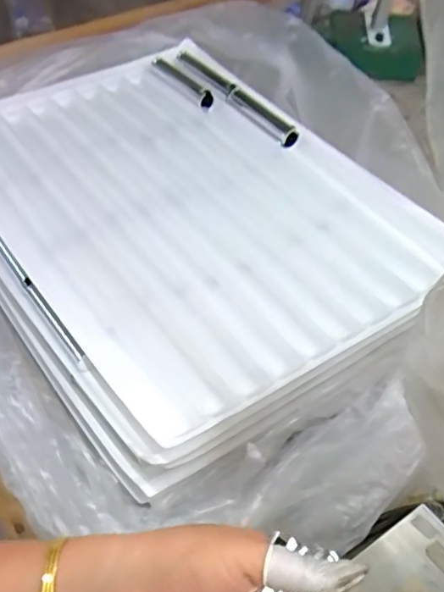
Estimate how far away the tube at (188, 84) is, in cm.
59.8
